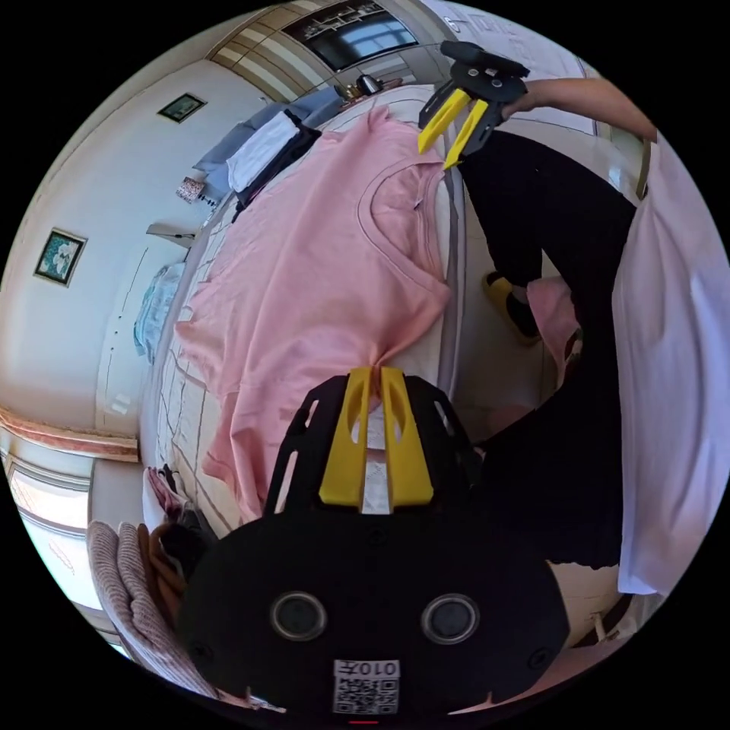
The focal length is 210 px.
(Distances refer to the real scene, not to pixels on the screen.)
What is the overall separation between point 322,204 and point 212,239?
981 millimetres

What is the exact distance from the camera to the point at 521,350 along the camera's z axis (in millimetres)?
683

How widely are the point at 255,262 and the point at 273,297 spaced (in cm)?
17.4

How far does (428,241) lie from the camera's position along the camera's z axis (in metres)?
0.222

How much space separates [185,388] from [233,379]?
0.345 m

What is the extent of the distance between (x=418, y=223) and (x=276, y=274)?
20.1cm

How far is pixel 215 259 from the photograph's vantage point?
22.75 inches

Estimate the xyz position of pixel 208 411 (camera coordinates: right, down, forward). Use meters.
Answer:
(-0.304, 0.074, 0.337)

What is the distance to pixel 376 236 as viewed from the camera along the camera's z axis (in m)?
0.218

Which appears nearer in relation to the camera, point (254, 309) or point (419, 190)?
point (419, 190)

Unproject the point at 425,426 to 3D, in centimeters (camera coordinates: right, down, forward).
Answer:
(2.3, 2.2, 8.4)

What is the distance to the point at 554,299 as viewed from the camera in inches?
13.20

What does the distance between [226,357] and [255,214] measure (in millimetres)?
457

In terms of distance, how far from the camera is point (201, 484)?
32.6 cm

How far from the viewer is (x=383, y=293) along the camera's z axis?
0.208 m

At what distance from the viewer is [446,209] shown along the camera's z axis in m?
0.244

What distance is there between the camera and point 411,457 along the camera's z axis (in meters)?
0.074

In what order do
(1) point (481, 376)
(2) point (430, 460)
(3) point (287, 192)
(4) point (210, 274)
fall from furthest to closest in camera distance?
(1) point (481, 376)
(4) point (210, 274)
(3) point (287, 192)
(2) point (430, 460)

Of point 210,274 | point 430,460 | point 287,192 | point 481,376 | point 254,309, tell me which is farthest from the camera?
point 481,376

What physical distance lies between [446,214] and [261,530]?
36.2 centimetres

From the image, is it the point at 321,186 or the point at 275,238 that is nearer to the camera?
the point at 321,186

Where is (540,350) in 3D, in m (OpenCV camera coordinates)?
(0.644, -0.083, 0.643)
